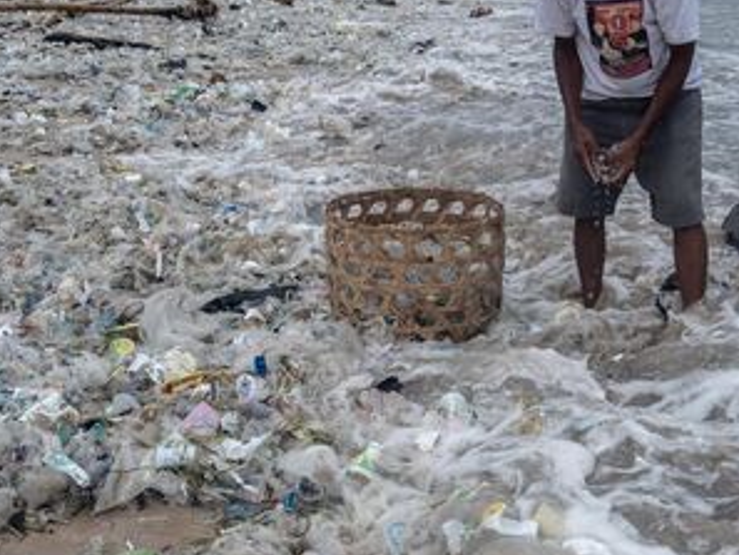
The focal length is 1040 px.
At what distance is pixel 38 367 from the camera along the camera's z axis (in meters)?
4.07

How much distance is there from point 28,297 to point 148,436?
1.56 metres

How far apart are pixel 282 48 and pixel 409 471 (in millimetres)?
9674

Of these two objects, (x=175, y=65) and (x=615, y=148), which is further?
(x=175, y=65)

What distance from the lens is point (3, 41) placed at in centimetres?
1181

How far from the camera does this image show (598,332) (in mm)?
4410

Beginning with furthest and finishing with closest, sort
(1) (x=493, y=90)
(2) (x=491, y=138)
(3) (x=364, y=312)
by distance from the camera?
(1) (x=493, y=90)
(2) (x=491, y=138)
(3) (x=364, y=312)

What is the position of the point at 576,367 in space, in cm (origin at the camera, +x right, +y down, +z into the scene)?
(80, 35, 405)

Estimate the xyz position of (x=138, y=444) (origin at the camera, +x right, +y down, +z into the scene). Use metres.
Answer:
(-0.75, 0.54, 3.48)

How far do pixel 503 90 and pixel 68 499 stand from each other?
302 inches

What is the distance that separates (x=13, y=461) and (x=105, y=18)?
38.5ft

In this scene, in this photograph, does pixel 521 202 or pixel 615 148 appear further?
pixel 521 202

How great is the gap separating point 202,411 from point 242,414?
155 millimetres

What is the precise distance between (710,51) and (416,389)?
10.3m

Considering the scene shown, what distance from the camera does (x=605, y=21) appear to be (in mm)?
4069

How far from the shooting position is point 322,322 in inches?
175

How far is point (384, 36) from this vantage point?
14087 mm

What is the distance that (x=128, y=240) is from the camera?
552 centimetres

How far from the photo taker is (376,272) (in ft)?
13.8

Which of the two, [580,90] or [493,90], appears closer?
[580,90]

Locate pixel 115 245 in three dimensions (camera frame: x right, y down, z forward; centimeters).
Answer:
(-131, -17, 545)

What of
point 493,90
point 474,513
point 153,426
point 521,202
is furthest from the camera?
point 493,90

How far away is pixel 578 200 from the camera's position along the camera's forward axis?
177 inches
